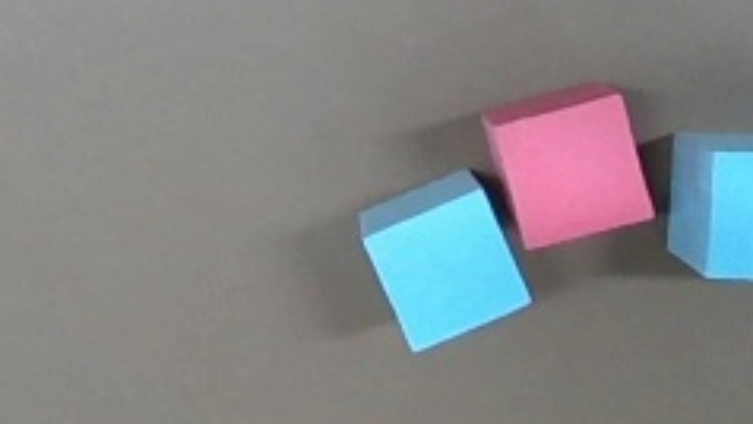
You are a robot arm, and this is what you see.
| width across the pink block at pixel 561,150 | 6.0 centimeters |
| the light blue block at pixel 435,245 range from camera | 56.6 centimeters |
